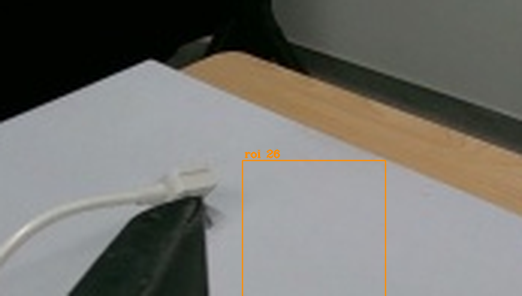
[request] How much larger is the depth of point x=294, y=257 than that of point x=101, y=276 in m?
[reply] 0.310
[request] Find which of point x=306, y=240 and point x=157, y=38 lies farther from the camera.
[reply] point x=157, y=38
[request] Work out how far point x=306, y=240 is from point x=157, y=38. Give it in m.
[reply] 1.116
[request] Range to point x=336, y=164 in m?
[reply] 0.471
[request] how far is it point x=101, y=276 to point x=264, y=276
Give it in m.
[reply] 0.306
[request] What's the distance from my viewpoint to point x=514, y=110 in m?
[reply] 1.576
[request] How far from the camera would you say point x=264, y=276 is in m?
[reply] 0.379
